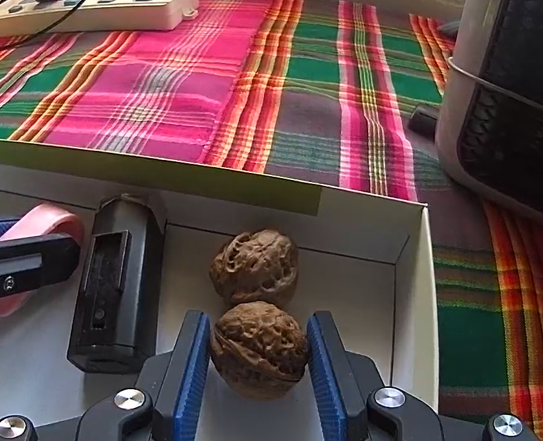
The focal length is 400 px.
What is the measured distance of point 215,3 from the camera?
13.98 inches

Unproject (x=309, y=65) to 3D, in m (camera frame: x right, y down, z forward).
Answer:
(0.027, -0.110, 0.269)

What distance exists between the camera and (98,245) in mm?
129

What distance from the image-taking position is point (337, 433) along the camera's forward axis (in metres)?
0.07

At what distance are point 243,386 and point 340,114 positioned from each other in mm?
165

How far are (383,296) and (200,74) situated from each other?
0.19m

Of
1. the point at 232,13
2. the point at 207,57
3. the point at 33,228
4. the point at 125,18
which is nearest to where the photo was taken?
the point at 33,228

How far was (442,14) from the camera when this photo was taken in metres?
0.41

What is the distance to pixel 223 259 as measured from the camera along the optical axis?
128 millimetres

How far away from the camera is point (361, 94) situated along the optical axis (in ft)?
0.81

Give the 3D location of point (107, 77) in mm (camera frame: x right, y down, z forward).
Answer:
(-112, -99, 246)

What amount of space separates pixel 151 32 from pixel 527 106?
293mm

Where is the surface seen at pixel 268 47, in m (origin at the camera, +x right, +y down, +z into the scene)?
(-0.002, -0.132, 0.286)

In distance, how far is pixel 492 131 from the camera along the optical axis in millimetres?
154

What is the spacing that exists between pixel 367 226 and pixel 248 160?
0.251 ft

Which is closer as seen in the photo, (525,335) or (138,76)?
(525,335)

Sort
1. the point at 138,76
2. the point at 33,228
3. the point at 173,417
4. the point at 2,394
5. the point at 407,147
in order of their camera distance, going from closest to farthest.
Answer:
the point at 173,417
the point at 2,394
the point at 33,228
the point at 407,147
the point at 138,76

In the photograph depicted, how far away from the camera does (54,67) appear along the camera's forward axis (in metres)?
0.26

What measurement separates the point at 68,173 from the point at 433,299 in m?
0.15

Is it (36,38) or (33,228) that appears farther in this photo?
(36,38)

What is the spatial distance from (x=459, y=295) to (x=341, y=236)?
0.06 metres

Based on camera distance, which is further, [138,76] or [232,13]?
[232,13]

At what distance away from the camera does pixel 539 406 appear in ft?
0.38
